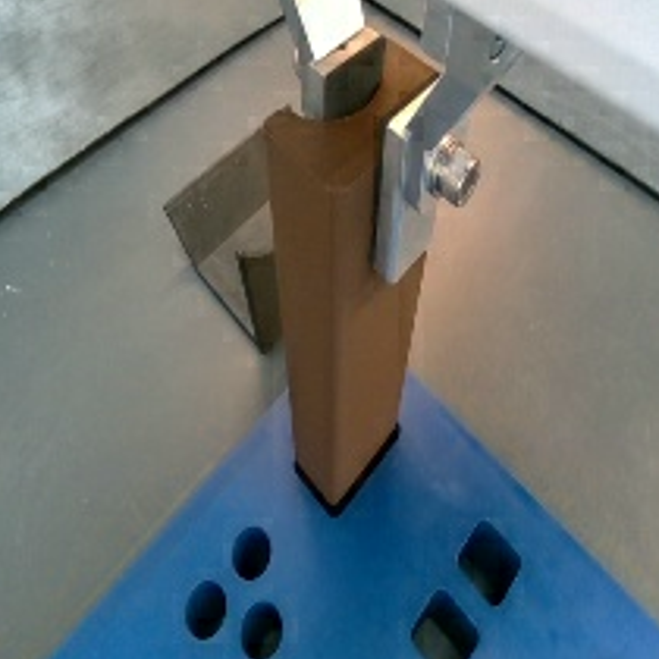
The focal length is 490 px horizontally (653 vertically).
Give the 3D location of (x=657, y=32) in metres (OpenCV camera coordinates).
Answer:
(0.043, -0.029, 0.062)

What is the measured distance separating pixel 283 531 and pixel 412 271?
117 mm

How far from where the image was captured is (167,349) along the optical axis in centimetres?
34.2

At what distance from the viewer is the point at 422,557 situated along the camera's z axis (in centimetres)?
22.4

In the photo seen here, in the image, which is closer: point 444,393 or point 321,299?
point 321,299

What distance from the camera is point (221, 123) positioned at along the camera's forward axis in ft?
1.47

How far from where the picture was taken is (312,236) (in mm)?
137

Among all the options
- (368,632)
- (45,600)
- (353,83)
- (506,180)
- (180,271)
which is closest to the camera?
(353,83)

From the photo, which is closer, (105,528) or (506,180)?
(105,528)

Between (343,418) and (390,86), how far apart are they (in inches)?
3.68

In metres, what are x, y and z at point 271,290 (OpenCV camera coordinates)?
(-0.036, -0.018, 0.307)

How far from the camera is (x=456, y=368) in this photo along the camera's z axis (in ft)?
1.06

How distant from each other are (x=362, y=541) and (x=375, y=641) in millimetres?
33

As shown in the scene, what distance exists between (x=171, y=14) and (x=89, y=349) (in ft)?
0.85

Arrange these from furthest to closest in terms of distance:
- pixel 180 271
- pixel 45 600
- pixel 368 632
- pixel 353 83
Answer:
1. pixel 180 271
2. pixel 45 600
3. pixel 368 632
4. pixel 353 83

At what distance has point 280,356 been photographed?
334mm

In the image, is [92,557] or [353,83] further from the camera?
[92,557]

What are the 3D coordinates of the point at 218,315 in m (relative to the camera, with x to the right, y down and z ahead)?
(-0.079, -0.008, 0.352)

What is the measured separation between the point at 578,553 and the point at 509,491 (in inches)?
1.39

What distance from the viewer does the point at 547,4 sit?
69mm

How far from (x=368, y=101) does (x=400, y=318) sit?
2.62 inches

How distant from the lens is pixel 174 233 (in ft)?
1.28

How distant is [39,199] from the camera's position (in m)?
0.42
